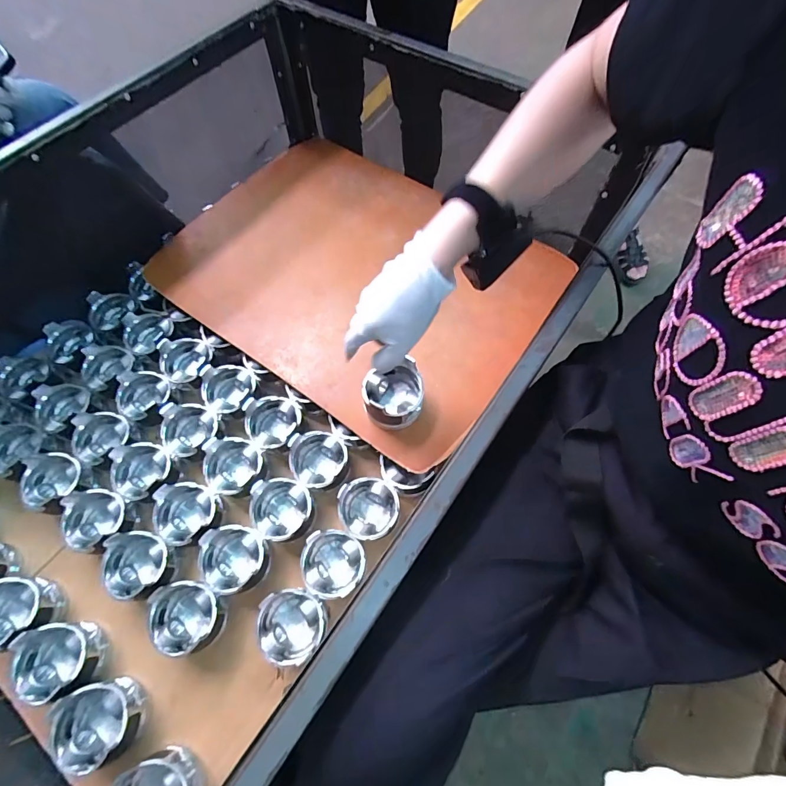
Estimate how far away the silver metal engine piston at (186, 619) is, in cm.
53.4
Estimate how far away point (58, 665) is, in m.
0.482
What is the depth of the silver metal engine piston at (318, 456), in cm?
62.2
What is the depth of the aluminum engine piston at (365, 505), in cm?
58.8
